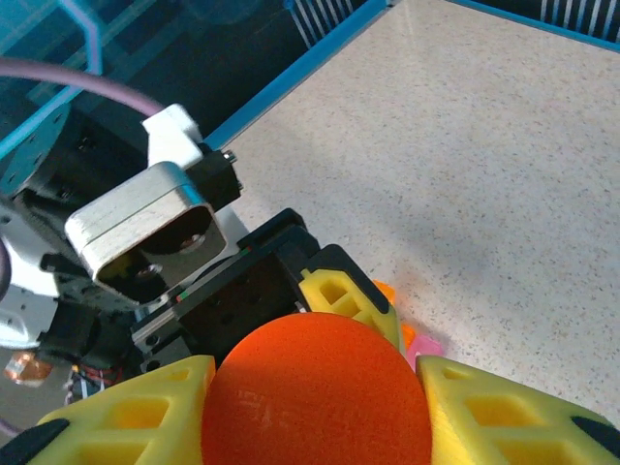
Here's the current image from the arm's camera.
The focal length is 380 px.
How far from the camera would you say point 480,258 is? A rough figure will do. Around 413 millimeters
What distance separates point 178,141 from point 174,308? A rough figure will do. Around 72 millimeters
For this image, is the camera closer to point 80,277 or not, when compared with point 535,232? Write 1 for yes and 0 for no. 1
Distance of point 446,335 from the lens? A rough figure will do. Around 389 millimeters
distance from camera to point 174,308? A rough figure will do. Around 165 millimeters
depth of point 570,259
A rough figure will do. Around 375 millimeters
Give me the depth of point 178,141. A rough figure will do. Around 142 millimeters
